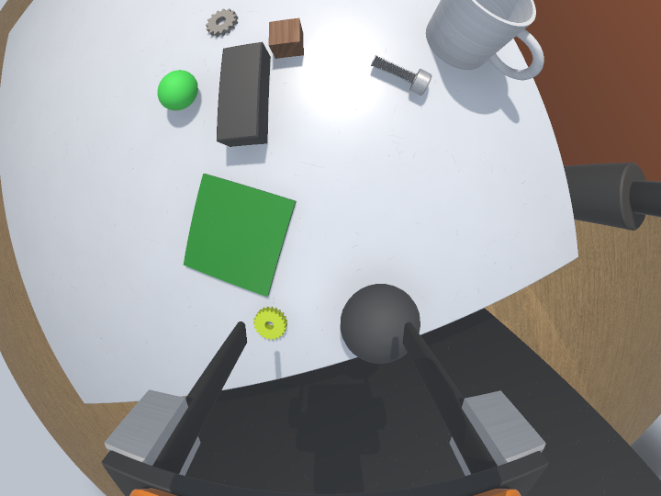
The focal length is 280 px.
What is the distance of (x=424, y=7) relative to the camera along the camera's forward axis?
0.642 ft

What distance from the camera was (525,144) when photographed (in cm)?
21.9

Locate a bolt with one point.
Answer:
(417,79)

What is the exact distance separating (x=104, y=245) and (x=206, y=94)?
212 mm

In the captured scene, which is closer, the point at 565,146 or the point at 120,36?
the point at 120,36

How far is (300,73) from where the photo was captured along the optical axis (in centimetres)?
21.6

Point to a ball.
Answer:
(378, 322)

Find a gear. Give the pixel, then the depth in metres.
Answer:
[273, 318], 0.250 metres

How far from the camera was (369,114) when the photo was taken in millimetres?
222

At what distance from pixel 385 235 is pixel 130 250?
271 mm

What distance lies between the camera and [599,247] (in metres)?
1.036

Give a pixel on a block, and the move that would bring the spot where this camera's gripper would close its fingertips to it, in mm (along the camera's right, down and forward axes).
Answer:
[243, 95], offset (-66, -169, 44)

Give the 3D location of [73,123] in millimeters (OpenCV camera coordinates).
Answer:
(-336, -163, 227)

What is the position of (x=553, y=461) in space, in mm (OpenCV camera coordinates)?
(292, 280, 202)

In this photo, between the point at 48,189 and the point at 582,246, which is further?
the point at 582,246

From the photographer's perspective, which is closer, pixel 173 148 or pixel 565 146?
pixel 173 148

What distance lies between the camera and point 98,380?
0.300 metres

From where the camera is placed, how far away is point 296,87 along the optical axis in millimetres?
219

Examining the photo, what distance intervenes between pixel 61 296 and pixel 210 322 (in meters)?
0.281

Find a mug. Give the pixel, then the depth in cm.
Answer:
(483, 33), 14.2 cm

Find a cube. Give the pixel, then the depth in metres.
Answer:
(285,38), 0.186 metres

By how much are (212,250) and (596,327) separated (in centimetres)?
204.9

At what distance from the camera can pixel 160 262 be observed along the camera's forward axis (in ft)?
0.837
